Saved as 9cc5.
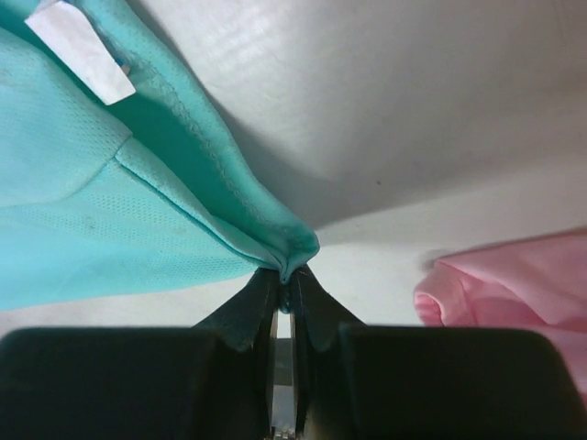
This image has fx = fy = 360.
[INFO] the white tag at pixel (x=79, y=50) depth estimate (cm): 9.7
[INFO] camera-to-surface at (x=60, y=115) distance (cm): 10.9
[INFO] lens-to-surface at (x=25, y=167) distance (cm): 12.7
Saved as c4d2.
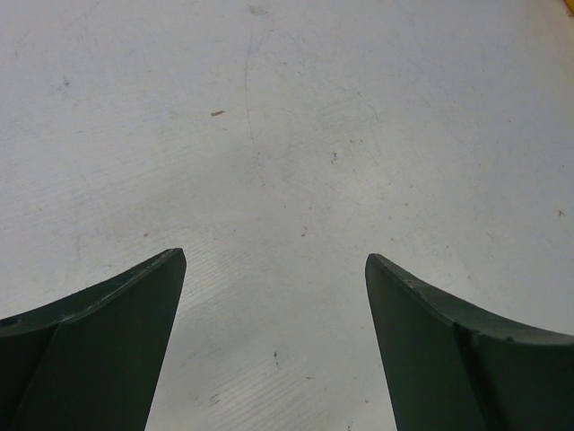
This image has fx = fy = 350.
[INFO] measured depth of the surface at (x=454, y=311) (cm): 8.4
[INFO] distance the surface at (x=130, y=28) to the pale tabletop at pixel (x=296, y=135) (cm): 17.8
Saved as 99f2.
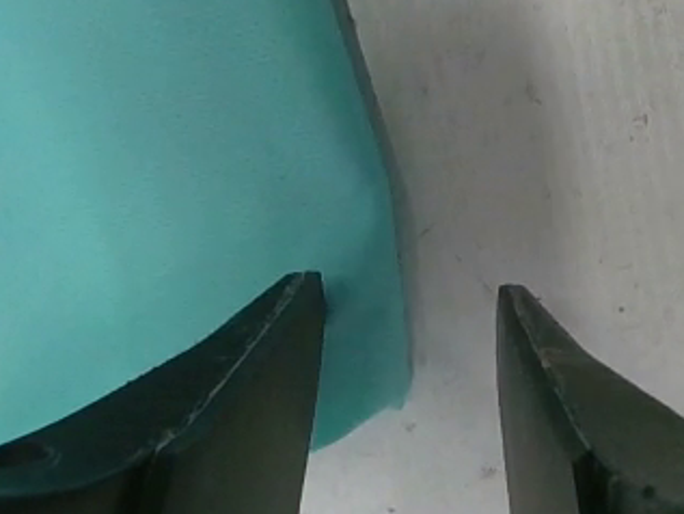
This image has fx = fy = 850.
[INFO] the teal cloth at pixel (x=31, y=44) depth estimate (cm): 17.3
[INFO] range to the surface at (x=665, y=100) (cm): 14.1
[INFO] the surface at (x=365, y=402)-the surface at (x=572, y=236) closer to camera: surface at (x=572, y=236)
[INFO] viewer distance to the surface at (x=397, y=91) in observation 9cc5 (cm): 9.7
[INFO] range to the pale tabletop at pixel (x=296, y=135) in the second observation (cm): 32.4
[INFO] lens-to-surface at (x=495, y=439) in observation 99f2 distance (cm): 17.8
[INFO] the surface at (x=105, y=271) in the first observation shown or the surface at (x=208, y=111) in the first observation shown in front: surface at (x=208, y=111) in the first observation shown
